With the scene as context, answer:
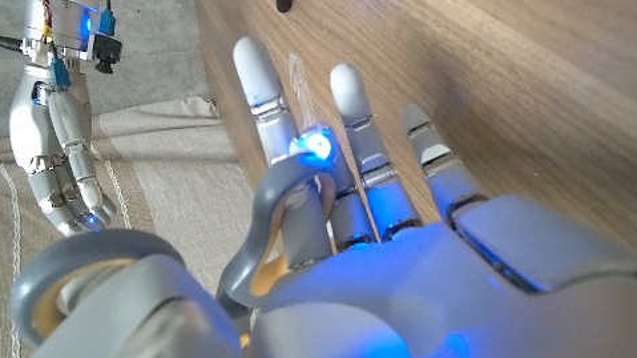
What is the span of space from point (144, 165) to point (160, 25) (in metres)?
0.38

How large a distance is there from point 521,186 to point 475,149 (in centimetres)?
3.2

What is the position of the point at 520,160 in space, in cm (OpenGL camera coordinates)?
(10.9, 0.9, -16.1)

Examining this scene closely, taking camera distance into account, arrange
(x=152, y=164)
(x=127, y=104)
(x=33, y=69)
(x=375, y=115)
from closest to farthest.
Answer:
(x=375, y=115), (x=33, y=69), (x=152, y=164), (x=127, y=104)

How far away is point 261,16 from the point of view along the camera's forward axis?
43.3cm

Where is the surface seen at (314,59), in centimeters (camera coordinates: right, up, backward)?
(-0.5, 12.3, -32.6)

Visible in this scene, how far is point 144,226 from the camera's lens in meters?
0.73

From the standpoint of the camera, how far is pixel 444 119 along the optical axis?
0.20 m

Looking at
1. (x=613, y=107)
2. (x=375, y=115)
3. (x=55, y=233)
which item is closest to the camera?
(x=613, y=107)

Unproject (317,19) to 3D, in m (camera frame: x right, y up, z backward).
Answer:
(-0.002, 0.151, -0.299)

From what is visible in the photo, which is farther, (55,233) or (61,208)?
(55,233)

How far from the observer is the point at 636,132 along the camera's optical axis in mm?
118

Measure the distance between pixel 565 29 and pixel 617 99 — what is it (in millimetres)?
34

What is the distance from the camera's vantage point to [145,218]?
0.74 metres

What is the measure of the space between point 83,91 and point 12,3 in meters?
0.59

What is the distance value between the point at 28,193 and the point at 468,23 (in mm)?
1014

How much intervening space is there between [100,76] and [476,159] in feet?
3.43

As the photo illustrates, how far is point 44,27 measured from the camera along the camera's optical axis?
1.012ft

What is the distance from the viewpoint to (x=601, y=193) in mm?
134

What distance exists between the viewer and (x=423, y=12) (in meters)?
0.19

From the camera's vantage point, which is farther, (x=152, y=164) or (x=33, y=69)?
(x=152, y=164)

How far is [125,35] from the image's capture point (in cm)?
83.0

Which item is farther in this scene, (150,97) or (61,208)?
(150,97)
